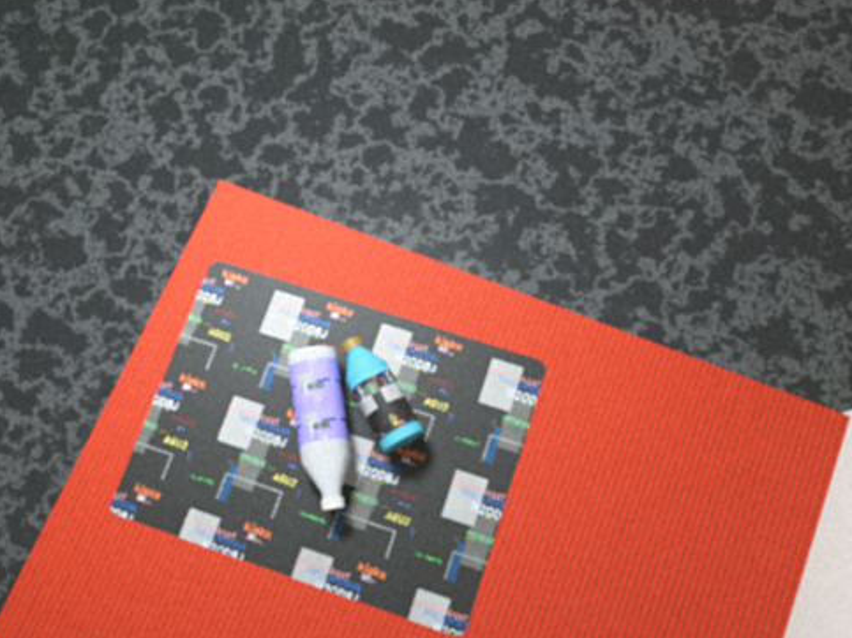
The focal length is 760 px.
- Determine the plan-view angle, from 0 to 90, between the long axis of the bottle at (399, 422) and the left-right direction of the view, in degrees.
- 62°.
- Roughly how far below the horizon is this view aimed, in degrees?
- 73°.
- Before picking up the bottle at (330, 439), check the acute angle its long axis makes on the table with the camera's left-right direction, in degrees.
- 80°.
